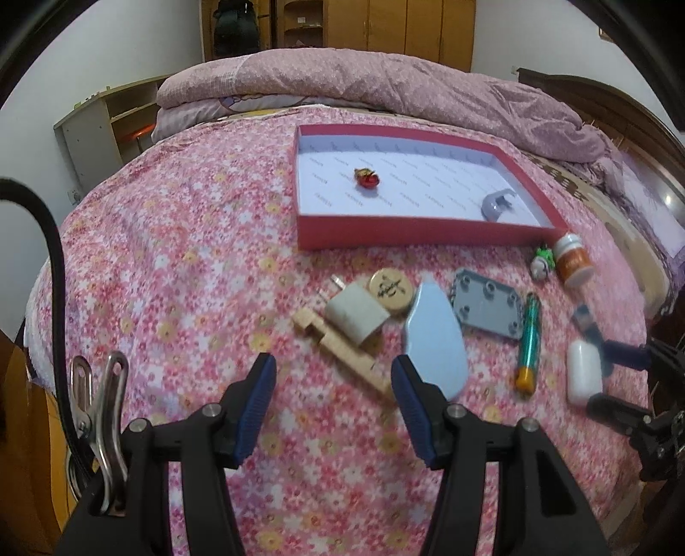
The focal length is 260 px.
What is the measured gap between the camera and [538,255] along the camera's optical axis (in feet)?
0.613

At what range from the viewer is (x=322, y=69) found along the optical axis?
0.539 m

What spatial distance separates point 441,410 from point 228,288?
14.9cm

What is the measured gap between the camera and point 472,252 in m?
0.200

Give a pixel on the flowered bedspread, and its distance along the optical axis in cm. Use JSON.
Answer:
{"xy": [192, 265], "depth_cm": 17.2}

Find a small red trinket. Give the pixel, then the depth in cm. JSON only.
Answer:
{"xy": [367, 178], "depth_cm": 22.1}

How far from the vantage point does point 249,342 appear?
0.492 ft

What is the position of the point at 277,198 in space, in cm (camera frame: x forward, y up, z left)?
(22.2, 8.4, 4.9)

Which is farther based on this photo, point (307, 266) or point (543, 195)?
point (543, 195)

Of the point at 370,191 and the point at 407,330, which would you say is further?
the point at 370,191

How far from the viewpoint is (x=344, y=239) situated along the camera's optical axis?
0.180 meters

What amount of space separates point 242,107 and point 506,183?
0.699 m

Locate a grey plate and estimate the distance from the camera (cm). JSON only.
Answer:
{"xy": [488, 308], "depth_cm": 16.6}

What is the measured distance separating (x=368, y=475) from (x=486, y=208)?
248 millimetres

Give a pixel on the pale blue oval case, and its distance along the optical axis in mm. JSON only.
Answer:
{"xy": [436, 342], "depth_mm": 142}

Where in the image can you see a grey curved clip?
(496, 205)

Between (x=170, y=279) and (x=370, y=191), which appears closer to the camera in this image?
(x=170, y=279)

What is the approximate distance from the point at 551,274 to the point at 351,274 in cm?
20.6

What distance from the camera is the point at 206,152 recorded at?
0.306m

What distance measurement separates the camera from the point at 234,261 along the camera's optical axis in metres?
0.182

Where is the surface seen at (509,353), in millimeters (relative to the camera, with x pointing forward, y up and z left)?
(151, -43, -125)

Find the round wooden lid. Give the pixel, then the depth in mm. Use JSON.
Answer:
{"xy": [392, 290], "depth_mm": 162}

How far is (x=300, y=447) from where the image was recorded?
12.0cm
